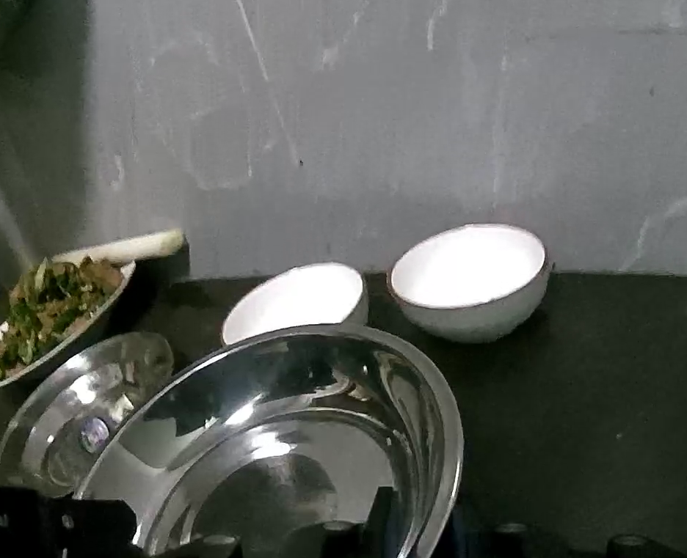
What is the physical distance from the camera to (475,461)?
0.206 m

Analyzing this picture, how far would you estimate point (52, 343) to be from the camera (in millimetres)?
410

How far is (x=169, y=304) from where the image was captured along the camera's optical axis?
0.452 metres

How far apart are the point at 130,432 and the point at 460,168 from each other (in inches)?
8.34

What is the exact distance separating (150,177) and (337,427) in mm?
318

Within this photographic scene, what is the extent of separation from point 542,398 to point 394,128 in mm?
169

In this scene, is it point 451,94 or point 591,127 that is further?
point 451,94

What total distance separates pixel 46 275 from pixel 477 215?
0.357 meters

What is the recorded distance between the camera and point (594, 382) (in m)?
0.216

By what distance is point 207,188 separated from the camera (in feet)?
1.339

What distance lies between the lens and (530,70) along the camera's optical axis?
246 mm

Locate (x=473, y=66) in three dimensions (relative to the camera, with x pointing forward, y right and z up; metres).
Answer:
(0.261, 0.061, 0.109)

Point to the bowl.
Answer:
[298, 451]

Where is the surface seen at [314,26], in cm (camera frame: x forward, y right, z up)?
(29.2, -2.0, 14.4)

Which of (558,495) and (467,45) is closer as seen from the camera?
(558,495)

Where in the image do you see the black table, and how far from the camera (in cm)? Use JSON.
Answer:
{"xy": [672, 414], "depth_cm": 18.5}

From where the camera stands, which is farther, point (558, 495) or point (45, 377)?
point (45, 377)

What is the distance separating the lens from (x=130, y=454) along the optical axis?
0.200m

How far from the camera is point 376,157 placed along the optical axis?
322 millimetres
